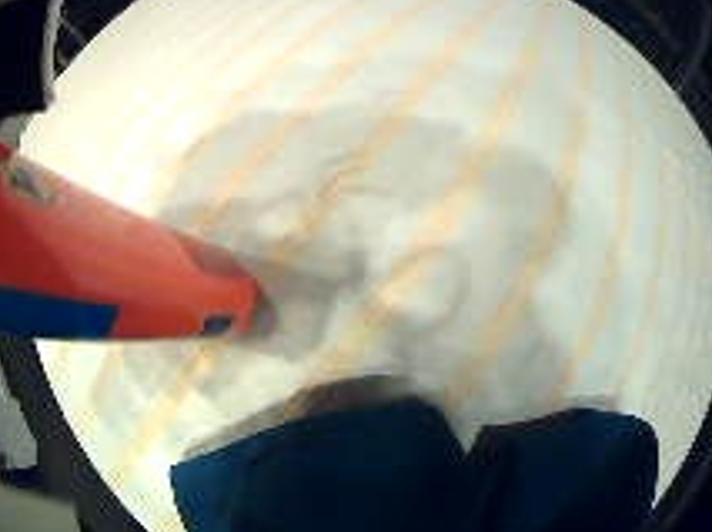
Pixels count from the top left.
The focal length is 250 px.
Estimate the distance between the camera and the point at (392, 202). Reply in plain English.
Somewhere near 6.1 inches.
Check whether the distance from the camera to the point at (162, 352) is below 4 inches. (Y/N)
N.
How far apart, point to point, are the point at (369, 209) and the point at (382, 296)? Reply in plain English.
About 2.1 inches apart.
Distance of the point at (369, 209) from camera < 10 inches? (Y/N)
Y.
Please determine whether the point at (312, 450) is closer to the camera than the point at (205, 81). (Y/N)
Y.
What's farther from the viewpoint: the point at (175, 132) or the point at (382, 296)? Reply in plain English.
That would be the point at (175, 132).
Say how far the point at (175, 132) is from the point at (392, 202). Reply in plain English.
About 8.4 inches, straight-line.
